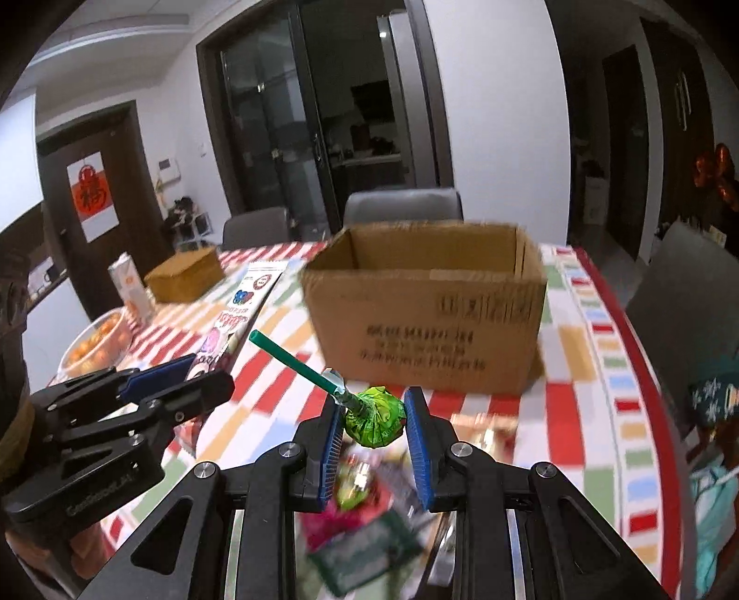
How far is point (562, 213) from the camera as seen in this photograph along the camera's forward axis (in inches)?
45.16

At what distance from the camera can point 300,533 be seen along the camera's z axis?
18.8 centimetres

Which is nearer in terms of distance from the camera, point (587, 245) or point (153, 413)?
point (153, 413)

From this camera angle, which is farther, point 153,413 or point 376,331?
point 376,331

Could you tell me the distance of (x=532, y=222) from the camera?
1.240 meters

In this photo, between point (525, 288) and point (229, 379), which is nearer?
point (229, 379)

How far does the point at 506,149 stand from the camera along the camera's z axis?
110.1 cm

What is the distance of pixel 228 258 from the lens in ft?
3.027

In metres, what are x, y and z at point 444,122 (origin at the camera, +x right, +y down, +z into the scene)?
(0.349, -0.845, 1.142)

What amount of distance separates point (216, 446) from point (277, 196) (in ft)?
6.134

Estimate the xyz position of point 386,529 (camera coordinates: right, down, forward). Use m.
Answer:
(0.013, 0.188, 0.180)

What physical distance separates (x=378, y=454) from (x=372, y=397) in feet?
0.544

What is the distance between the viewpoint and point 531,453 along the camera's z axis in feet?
0.710

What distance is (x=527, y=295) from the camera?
207mm

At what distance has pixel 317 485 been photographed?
0.062 metres

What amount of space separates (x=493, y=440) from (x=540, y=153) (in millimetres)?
1355

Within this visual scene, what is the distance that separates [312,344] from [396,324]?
0.657 feet

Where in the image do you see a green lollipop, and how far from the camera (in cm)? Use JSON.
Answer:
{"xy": [375, 417], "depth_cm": 10.2}
